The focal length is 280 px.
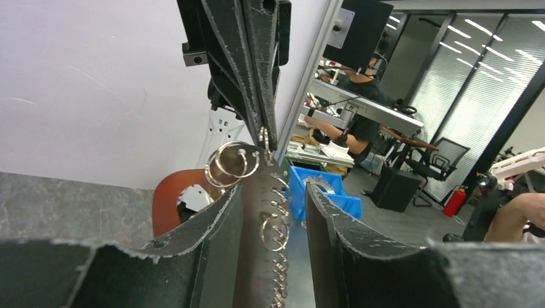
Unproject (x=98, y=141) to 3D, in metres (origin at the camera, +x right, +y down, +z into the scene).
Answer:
(-0.472, -0.035, 0.726)

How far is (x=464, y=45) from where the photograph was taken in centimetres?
399.0

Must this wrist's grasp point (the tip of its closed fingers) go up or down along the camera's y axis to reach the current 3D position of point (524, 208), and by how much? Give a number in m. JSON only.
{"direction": "down", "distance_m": 0.100}

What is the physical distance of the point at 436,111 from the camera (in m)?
4.197

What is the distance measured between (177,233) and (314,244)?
0.172 feet

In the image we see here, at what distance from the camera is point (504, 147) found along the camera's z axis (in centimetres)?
344.9

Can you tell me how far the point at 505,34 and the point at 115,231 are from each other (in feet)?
16.025

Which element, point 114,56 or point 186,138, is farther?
point 186,138

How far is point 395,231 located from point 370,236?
302.7cm

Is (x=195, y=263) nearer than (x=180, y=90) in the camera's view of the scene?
Yes

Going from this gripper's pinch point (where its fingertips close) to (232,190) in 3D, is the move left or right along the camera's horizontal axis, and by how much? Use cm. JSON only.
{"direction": "left", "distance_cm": 1.9}

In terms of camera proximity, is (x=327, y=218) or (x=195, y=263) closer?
(x=195, y=263)

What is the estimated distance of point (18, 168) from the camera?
69.8cm

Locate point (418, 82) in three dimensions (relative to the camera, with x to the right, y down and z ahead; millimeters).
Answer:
(2267, -1158, 4412)

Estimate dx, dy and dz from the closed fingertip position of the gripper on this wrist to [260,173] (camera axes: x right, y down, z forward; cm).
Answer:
(-0.7, -0.8, 0.8)

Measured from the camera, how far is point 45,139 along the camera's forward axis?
689 mm

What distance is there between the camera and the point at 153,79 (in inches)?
27.48

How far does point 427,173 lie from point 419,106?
1.298 metres

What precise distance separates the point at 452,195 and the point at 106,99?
13.672ft

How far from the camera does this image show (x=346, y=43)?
90.1 centimetres

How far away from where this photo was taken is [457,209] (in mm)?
3684

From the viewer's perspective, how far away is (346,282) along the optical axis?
6.1 centimetres

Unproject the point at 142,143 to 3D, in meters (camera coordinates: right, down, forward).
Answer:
(-0.370, -0.031, 0.761)

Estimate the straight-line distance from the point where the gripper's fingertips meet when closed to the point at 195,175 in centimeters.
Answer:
4.5

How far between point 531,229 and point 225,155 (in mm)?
787

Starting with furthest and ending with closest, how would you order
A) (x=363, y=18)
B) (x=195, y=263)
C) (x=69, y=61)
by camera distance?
1. (x=363, y=18)
2. (x=69, y=61)
3. (x=195, y=263)

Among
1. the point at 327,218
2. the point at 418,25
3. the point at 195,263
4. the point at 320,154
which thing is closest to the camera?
the point at 195,263
